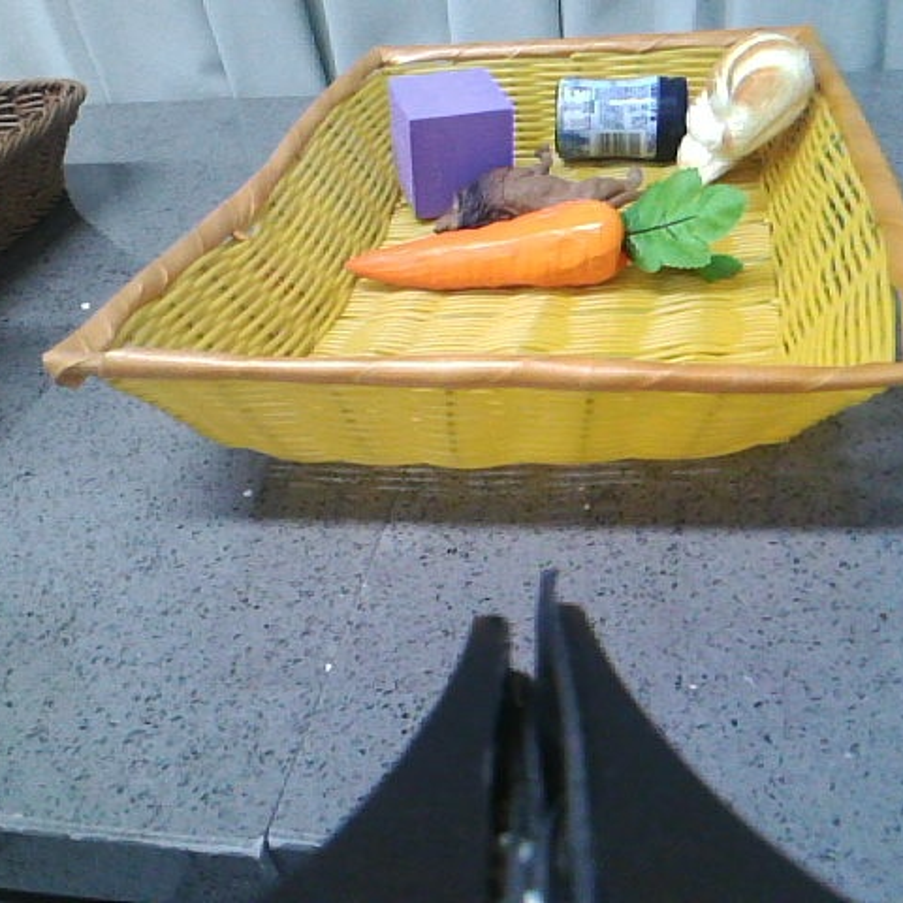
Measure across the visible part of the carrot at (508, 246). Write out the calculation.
True span ≈ 13.4 cm
Opposite edges: (361, 254), (624, 240)
Apparent span = √((624 - 361)² + (254 - 240)²) = 263 px
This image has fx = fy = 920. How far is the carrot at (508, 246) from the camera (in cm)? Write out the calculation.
Distance = focal length × true span / apparent span = 920 × 13.4 / 263 = 46.9 cm
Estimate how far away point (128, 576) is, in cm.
34.2
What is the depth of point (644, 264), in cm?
44.4
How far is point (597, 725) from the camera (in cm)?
8.5
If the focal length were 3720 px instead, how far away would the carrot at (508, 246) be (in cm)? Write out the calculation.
Distance = focal length × true span / apparent span = 3720 × 13.4 / 263 = 189.5 cm
